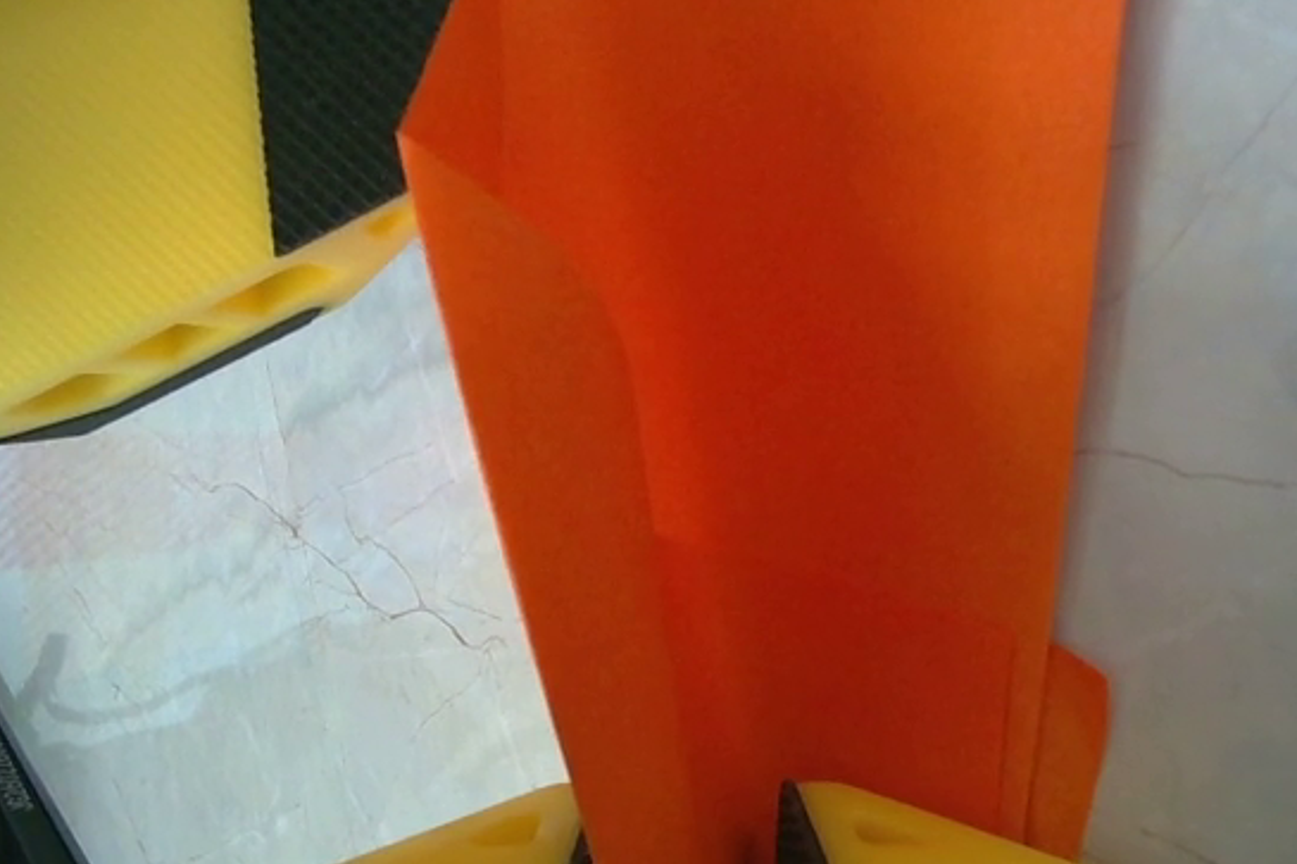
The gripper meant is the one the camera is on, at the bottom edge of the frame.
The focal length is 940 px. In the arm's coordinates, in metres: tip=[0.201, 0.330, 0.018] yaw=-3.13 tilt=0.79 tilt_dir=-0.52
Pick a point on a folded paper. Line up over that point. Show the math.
Folded paper: pixel (836, 308)
Going straight down, the gripper lands at: (696, 829)
Gap right in the picture ≈ 0.013 m
Gap up in the picture ≈ 0.050 m
Picture right, in the arm's axes = (cos(yaw), sin(yaw)) = (cos(-3.13), sin(-3.13)) = (-1.000, -0.012)
Picture up, in the arm's axes = (-sin(yaw), cos(yaw)) = (0.012, -1.000)
Move = gap right × picture right + gap up × picture up = 0.013 × (-1.000, -0.012) + 0.050 × (0.012, -1.000) = (-0.012, -0.050) m
Target = tip + move = (0.201, 0.330) + (-0.012, -0.050) = (0.189, 0.280) m
Length of the move = √((-0.012)² + (-0.050)²) = 0.051 m
Lined up before moving (within 0.02 m)? 0.051 ≥ 0.02, so no
